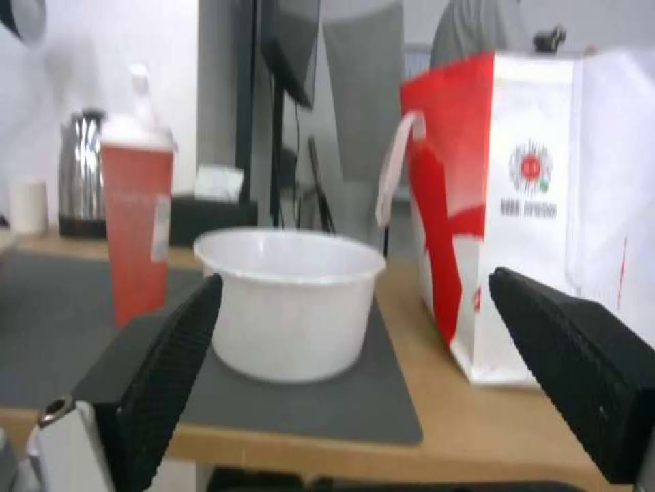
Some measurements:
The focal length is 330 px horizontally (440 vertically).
viewer distance to the spot at (51, 75) (m): 0.91
less depth (the spot at (20, 297) vs the spot at (308, 44)): spot at (20, 297)
lens-to-spot at (612, 401) distance (m): 0.07
